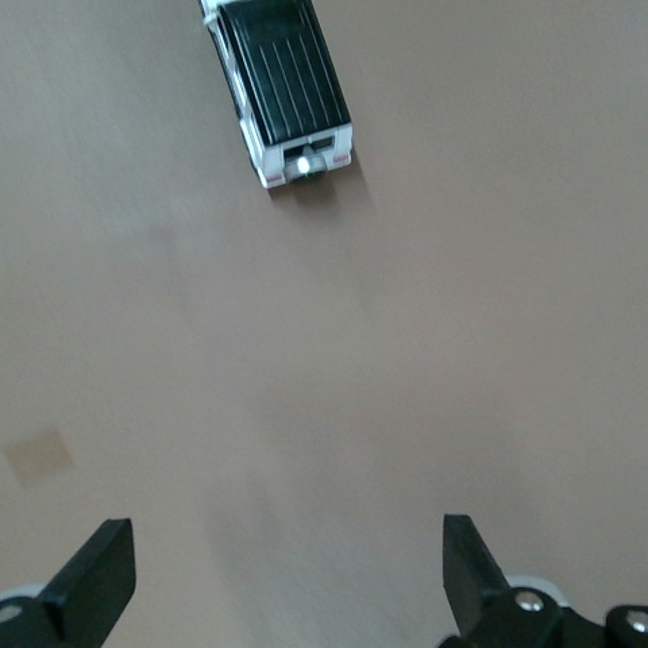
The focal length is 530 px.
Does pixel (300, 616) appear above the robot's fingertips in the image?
No.
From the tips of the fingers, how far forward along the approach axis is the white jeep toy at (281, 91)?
The white jeep toy at (281, 91): 0.091 m.
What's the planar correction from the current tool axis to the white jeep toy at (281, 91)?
Shift 0.010 m left and 0.165 m up.
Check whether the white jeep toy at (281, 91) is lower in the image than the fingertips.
No.
